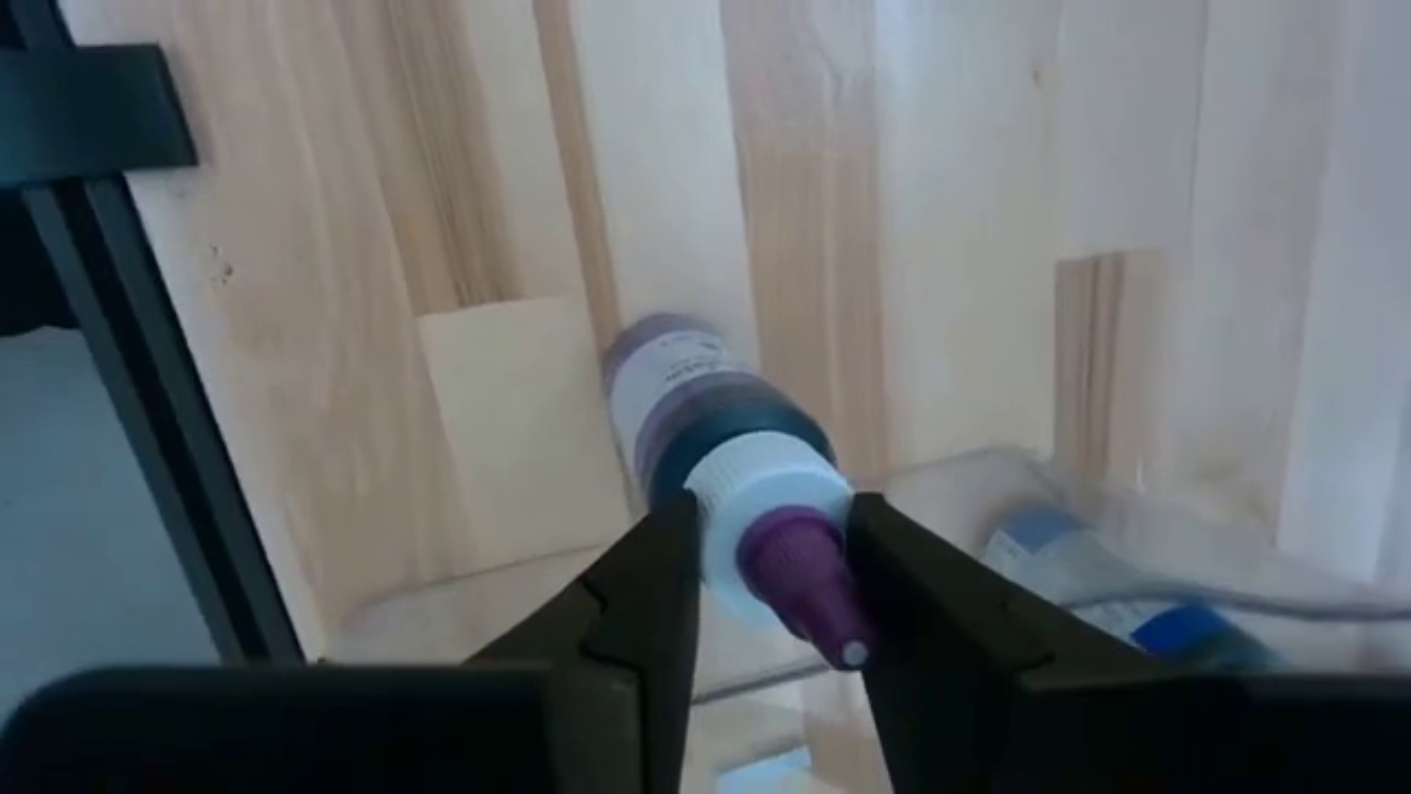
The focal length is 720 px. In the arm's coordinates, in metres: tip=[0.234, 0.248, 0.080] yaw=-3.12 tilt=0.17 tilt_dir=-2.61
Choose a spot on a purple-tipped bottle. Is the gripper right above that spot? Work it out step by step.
Purple-tipped bottle: pixel (717, 451)
Spot straight below the gripper: (775, 520)
Error right in the picture ≈ -0.009 m
Error up in the picture ≈ 0.010 m
Picture right, in the arm's axes = (cos(yaw), sin(yaw)) = (cos(-3.12), sin(-3.12)) = (-1.000, -0.022)
Picture up, in the arm's axes = (-sin(yaw), cos(yaw)) = (0.022, -1.000)
Move = error right * picture right + error up * picture up = -0.009 * (-1.000, -0.022) + 0.010 * (0.022, -1.000) = (0.009, -0.010) m
Target = tip + move = (0.234, 0.248) + (0.009, -0.010) = (0.243, 0.238) m
Distance to move = sqrt(0.009^2 + (-0.010)^2) = 0.013 m
Lined up (within 0.02 m)? 0.013 < 0.02, so yes
